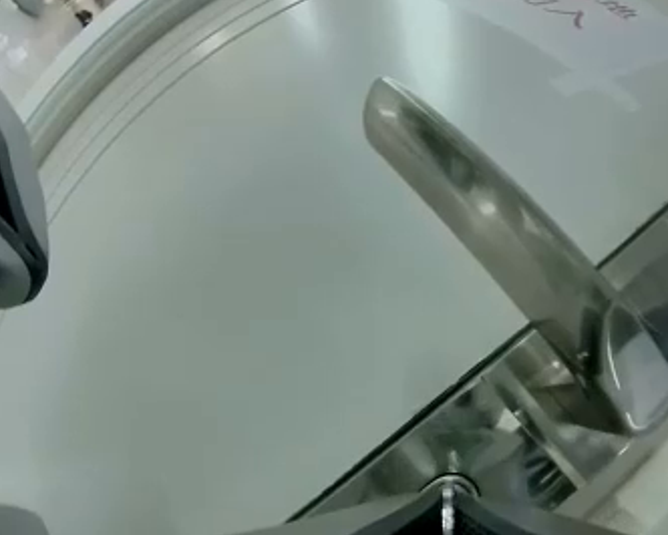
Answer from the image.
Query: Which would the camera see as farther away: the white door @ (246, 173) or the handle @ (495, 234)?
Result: The white door.
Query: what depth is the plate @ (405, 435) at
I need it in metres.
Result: About 0.111 m.
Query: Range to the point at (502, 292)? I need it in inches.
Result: About 4.9 in.
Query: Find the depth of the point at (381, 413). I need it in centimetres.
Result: About 12.3 cm.
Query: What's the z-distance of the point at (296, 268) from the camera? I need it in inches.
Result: About 6.7 in.
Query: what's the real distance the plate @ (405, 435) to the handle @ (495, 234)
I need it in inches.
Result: About 3.5 in.
